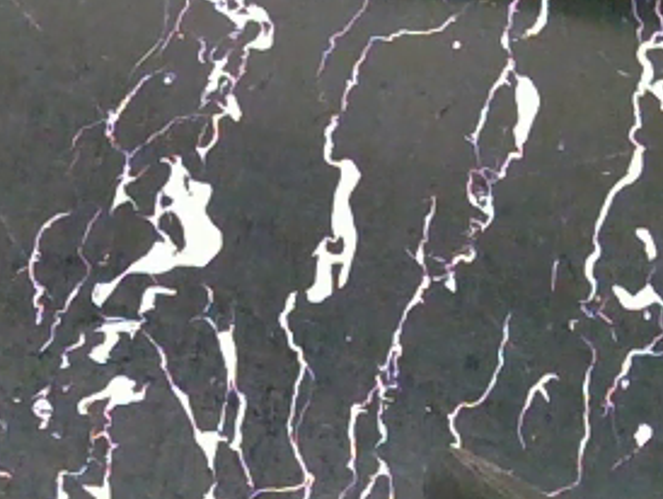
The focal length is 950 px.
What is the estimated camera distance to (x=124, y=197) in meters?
0.33

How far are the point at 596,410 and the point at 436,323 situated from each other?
6.3 centimetres

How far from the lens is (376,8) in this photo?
1.192ft

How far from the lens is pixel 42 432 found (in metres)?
0.30

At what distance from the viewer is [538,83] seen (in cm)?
37.0

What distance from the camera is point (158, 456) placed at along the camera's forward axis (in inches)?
12.11

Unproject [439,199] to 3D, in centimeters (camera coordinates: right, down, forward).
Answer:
(3.6, -1.7, 35.1)

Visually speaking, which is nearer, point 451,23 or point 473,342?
point 473,342

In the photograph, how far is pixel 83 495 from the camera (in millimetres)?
299

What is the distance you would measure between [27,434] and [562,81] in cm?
22.9

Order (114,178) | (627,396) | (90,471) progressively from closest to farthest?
(90,471)
(114,178)
(627,396)

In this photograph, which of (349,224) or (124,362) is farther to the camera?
(349,224)

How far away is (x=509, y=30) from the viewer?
1.222 ft

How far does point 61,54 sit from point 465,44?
146 mm

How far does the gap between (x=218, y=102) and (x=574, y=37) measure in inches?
5.27

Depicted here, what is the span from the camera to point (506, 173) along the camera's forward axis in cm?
35.9

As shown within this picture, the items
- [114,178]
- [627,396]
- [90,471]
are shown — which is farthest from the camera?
[627,396]

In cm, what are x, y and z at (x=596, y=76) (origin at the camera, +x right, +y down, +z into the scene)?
(9.4, -6.2, 37.5)

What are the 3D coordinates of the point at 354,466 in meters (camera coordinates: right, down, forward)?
(0.007, 0.073, 0.321)

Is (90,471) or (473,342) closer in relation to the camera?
(90,471)

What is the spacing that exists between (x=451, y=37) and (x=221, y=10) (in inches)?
3.31

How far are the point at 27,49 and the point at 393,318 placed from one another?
0.16 metres

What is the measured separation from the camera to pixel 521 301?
34.8 centimetres
